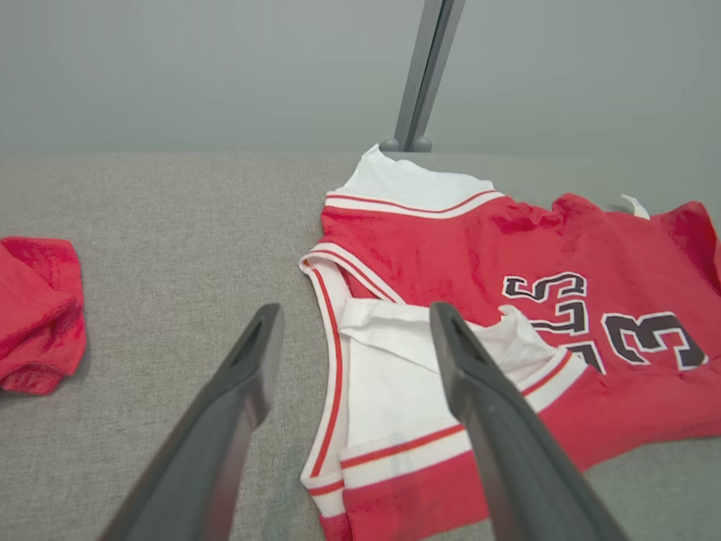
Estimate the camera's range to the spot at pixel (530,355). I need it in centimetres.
20.6cm
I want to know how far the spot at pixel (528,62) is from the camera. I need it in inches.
25.7in
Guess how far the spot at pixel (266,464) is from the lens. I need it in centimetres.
17.8cm
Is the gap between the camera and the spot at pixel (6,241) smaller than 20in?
Yes
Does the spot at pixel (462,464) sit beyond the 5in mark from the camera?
Yes
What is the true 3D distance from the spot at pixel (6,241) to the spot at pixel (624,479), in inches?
15.6in
